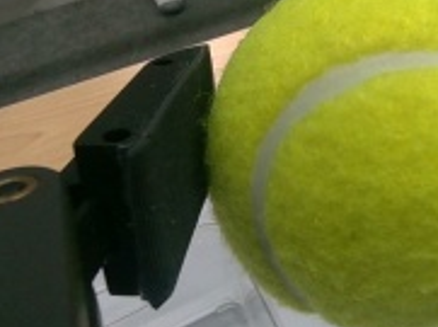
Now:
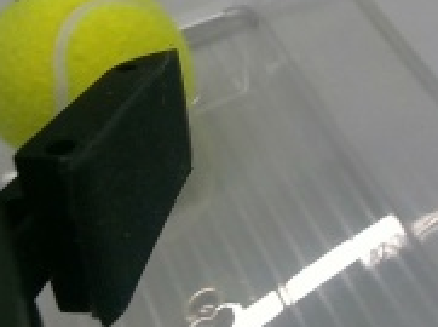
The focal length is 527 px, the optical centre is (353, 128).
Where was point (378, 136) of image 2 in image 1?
out of view
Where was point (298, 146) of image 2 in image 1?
out of view
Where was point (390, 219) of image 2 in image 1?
out of view
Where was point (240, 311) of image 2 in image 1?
out of view
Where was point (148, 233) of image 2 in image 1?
on the gripper
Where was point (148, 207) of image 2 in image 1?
on the gripper
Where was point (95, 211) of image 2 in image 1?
on the gripper
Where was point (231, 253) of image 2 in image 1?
out of view
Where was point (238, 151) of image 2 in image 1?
out of view
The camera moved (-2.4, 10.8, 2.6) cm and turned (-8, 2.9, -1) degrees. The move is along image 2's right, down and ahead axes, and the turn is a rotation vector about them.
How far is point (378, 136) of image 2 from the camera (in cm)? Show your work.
In image 1: out of view, so can't triangulate
Depth ~ 21.8 cm
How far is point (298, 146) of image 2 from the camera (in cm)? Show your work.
In image 1: out of view, so can't triangulate
Depth ~ 21.3 cm
